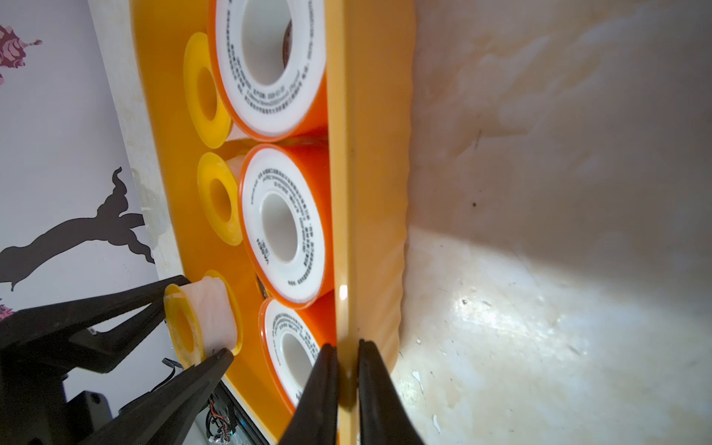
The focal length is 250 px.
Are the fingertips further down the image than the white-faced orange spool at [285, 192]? Yes.
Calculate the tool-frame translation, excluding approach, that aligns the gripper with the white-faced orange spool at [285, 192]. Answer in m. The alignment correction needed for the white-faced orange spool at [285, 192] in the end effector's frame is 0.028m left and 0.048m up.
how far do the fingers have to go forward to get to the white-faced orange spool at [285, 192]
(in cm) The remaining forward travel before the fingers are even with the white-faced orange spool at [285, 192] is 3.8cm.
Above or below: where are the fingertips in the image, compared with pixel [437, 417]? The fingertips appear above pixel [437, 417] in the image.
